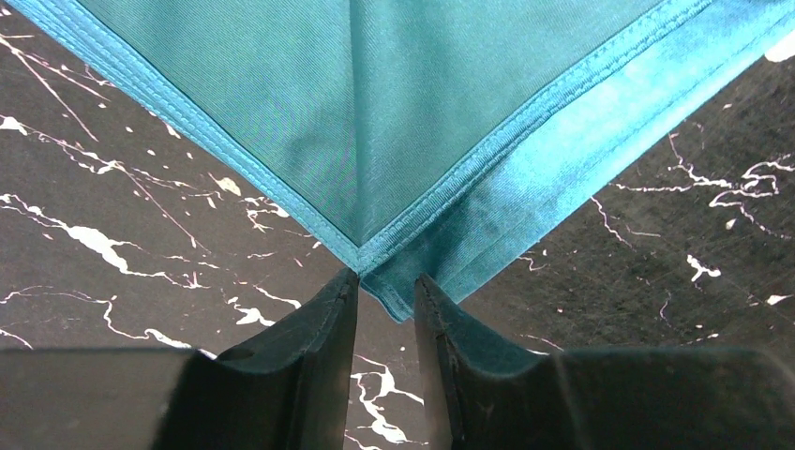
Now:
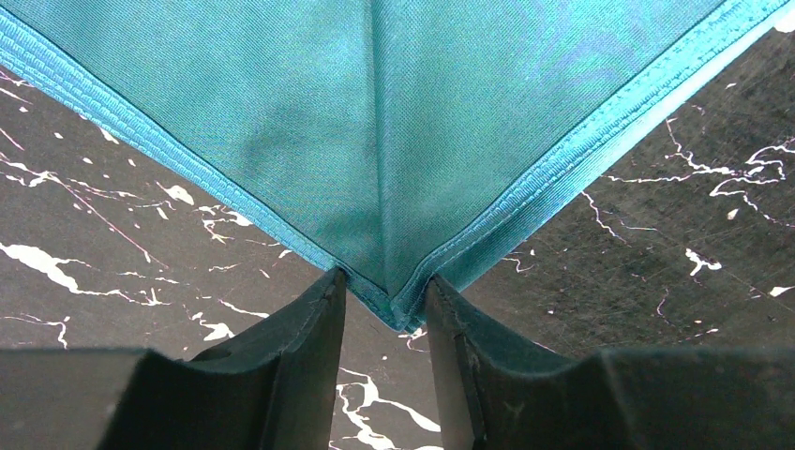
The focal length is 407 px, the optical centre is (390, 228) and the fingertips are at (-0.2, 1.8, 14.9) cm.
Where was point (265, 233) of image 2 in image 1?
[300, 225]
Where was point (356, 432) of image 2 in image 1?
[371, 422]
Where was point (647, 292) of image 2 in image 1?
[651, 295]
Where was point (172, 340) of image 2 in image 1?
[207, 323]
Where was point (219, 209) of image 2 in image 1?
[263, 201]
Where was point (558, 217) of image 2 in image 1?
[569, 221]
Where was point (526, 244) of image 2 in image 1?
[539, 244]
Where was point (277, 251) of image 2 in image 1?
[311, 242]
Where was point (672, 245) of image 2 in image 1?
[674, 250]
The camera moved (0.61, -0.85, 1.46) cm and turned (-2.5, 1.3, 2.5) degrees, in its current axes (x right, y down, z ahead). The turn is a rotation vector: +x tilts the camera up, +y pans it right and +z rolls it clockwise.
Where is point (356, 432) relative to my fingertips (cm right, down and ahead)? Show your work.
Same point in image 1: (371, 422)
Lens distortion: small
Corrected for the turn = (371, 422) rotated by (2.5, -1.3, -2.5) degrees = (370, 402)
Shift in y = 402 - 432 = -30 px
Pixels from centre = 402 - 228 = 174 px
Depth = (focal length * move down - pixels from centre * move ahead) / shift = (407 * (-0.85) - 174 * 1.46) / (-30) = (-345.95 - 254.04) / (-30) = -599.99 / (-30) = 20.0 cm
Right of the camera = (x - centre x) * depth / focal length = (356 - 390) * 20.0 / 407 = -1.7 cm
Down from the camera = (y - centre y) * depth / focal length = (432 - 228) * 20.0 / 407 = 10.0 cm
From the fingertips = (right, down, depth) - fingertips = (-1.7, 10.0, 20.0) - (-0.2, 1.8, 14.9) = (-1.5, 8.2, 5.1) cm
Between the fingers? no
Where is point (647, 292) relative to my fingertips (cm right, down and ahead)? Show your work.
Same point in image 1: (651, 295)
Lens distortion: small
Corrected for the turn = (651, 295) rotated by (2.5, -1.3, -2.5) degrees = (639, 265)
Shift in y = 265 - 292 = -27 px
Pixels from centre = 265 - 228 = 37 px
Depth = (focal length * move down - pixels from centre * move ahead) / shift = (407 * (-0.85) - 37 * 1.46) / (-27) = (-345.95 - 54.02) / (-27) = -399.97 / (-27) = 14.8 cm
Right of the camera ~ 9.5 cm
Down from the camera ~ 2.3 cm
From the fingertips = (right, down, depth) - fingertips = (9.5, 2.3, 14.8) - (-0.2, 1.8, 14.9) = (9.7, 0.5, -0.1) cm
Between the fingers? no
